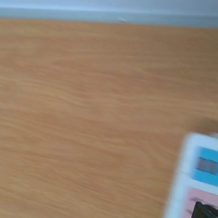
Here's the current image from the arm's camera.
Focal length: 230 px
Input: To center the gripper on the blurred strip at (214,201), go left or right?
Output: right
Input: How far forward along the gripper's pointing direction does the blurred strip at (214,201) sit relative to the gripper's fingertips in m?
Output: 0.093
